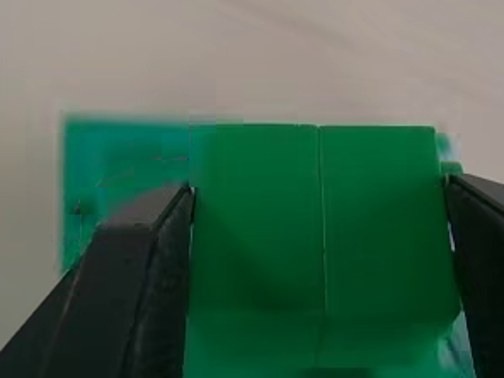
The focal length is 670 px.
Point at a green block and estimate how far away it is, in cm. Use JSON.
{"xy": [390, 288], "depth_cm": 9.6}
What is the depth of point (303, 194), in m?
0.099
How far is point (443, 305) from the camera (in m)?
0.095
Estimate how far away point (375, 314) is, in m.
0.094
